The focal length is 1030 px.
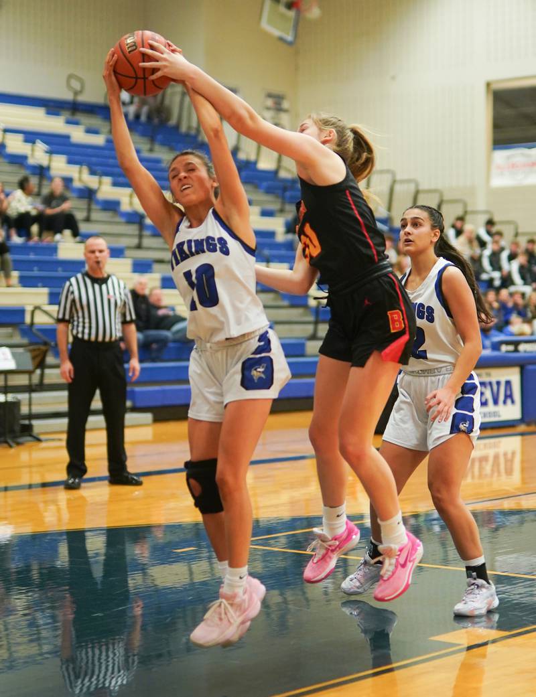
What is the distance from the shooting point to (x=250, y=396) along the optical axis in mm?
3635

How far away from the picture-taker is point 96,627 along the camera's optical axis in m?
4.05

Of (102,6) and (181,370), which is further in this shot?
(102,6)

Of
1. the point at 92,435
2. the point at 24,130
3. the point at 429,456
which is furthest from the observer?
the point at 24,130

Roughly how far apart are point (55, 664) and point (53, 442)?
7380 millimetres

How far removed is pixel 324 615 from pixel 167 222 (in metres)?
1.71

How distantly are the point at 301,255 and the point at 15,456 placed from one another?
6.25 meters

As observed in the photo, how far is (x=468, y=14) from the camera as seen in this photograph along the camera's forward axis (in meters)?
21.1

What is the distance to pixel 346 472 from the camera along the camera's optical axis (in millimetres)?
4324

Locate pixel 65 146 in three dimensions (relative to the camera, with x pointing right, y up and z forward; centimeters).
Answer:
(-364, 364, 1853)

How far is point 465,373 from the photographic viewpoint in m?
4.20

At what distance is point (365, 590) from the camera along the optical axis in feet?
14.7

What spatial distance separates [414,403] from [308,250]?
3.00 ft

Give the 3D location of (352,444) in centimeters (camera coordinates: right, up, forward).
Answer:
(32, -36, 385)

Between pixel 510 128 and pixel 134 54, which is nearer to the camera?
pixel 134 54

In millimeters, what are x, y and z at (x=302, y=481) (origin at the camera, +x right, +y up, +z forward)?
(268, -1036, 8008)

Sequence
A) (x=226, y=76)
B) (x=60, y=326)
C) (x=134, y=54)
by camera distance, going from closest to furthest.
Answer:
(x=134, y=54)
(x=60, y=326)
(x=226, y=76)

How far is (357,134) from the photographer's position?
165 inches

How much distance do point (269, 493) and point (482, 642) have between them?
374 centimetres

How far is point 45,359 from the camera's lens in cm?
1249

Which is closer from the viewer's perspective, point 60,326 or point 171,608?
point 171,608

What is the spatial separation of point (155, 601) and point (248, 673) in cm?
106

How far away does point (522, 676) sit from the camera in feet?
11.2
